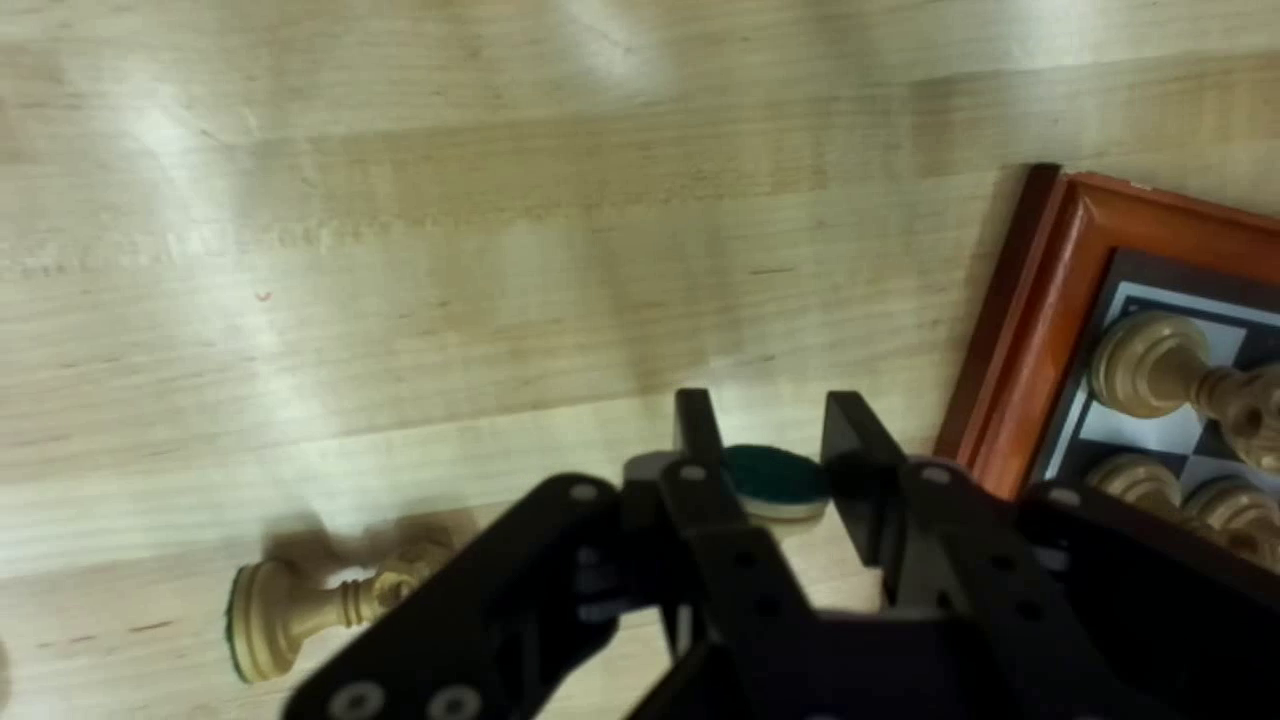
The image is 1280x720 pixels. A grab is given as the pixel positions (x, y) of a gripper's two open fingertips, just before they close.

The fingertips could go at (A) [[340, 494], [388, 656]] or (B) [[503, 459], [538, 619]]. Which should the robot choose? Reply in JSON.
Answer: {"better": "A", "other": "misses"}

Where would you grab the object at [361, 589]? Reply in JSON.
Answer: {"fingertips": [[344, 650], [346, 527]]}

